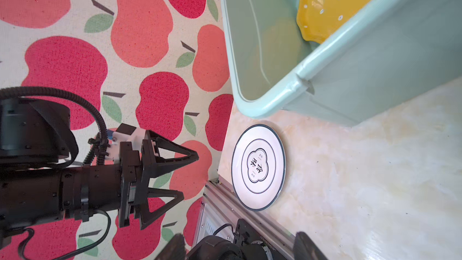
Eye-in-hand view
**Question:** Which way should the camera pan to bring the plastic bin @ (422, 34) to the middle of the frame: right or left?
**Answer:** right

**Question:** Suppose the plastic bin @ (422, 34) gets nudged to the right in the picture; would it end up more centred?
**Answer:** no

